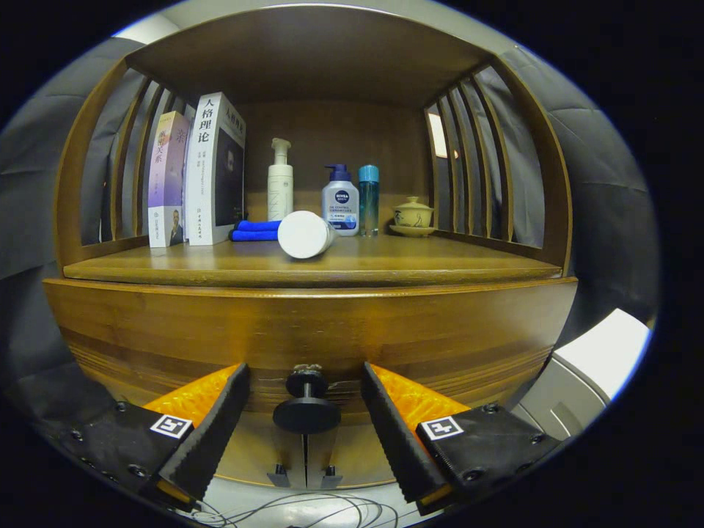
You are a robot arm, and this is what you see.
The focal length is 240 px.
[request] Next: the countertop at <306, 268> or the blue-capped pump bottle at <340, 199>, which is closer to the camera?
A. the blue-capped pump bottle
B. the countertop
[reply] B
[request] Between the saucer at <412, 232> and the folded blue cloth at <255, 227>, which is at greater depth?
A. the folded blue cloth
B. the saucer
[reply] B
[request] closer to camera: the white pump bottle at <279, 183> or pixel <292, 110>?
A. the white pump bottle at <279, 183>
B. pixel <292, 110>
[reply] A
